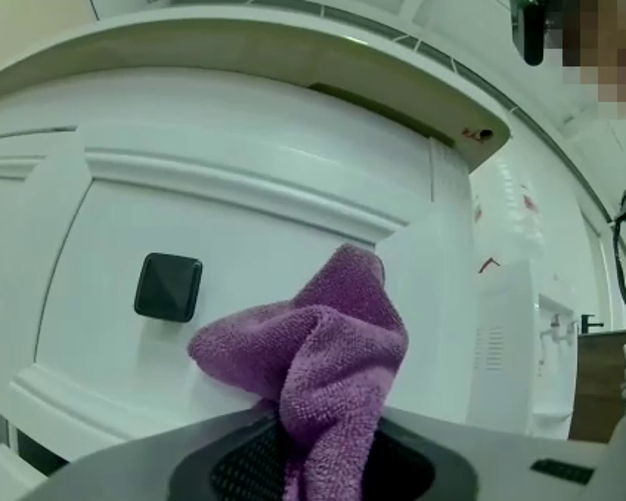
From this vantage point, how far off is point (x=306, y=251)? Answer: approximately 5.1 inches
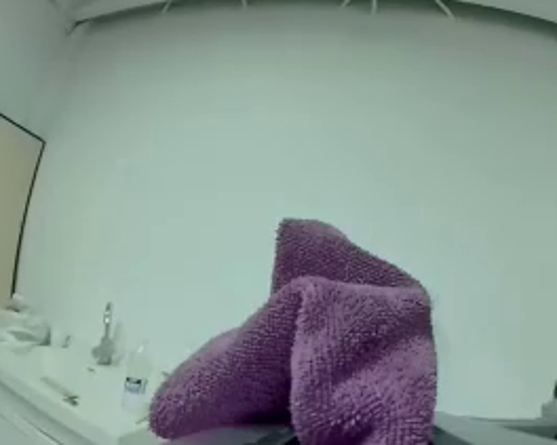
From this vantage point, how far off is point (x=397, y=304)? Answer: approximately 3.5 inches
